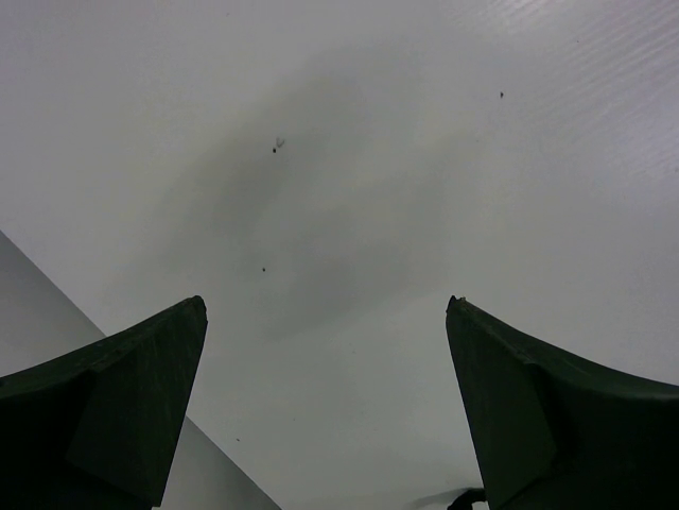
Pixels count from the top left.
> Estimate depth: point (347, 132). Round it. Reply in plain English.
Close to 25 cm.
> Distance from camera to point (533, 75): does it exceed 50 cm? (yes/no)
no
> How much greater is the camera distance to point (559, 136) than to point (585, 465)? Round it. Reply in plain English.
Point (559, 136) sits 16 cm further back.
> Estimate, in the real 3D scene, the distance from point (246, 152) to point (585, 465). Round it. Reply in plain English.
Around 25 cm, point to point.
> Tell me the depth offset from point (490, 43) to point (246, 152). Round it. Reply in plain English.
Roughly 6 cm.
